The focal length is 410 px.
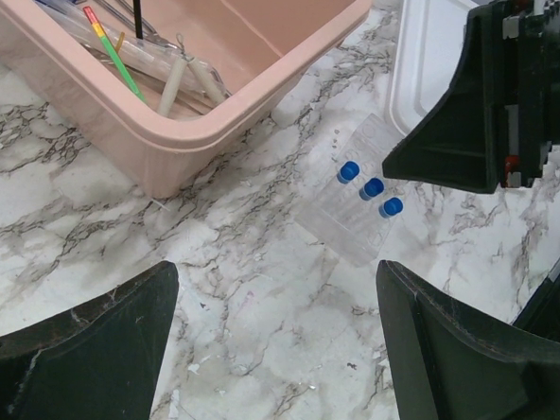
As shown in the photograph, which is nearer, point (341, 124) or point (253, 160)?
point (253, 160)

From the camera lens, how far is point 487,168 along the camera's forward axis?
0.751 ft

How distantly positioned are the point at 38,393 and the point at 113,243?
0.26m

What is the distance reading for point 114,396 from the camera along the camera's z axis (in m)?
0.10

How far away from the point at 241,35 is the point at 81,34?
140 millimetres

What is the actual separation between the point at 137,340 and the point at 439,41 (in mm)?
542

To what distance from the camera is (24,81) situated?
12.97 inches

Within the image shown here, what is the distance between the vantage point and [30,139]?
32.4cm

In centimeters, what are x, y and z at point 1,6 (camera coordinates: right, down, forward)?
(-13.4, -9.8, 20.4)

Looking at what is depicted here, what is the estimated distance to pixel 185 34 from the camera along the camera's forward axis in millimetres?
405

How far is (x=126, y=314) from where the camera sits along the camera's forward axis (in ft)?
0.34

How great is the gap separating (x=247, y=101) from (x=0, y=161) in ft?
0.69

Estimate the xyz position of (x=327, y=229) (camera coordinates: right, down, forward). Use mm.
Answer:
(45, 18, 382)

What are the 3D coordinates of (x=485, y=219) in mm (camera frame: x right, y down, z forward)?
(235, 11, 455)

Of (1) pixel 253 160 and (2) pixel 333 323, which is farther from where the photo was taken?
(1) pixel 253 160

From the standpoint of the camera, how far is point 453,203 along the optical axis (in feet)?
1.47

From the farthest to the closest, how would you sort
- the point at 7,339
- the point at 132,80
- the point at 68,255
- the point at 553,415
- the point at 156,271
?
the point at 132,80, the point at 68,255, the point at 156,271, the point at 7,339, the point at 553,415

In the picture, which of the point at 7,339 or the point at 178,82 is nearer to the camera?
the point at 7,339

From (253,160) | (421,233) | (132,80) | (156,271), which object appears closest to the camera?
(156,271)

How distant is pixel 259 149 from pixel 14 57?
0.20 metres

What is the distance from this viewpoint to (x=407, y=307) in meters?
0.11

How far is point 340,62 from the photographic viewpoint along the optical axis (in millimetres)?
467

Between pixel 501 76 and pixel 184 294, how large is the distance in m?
0.26
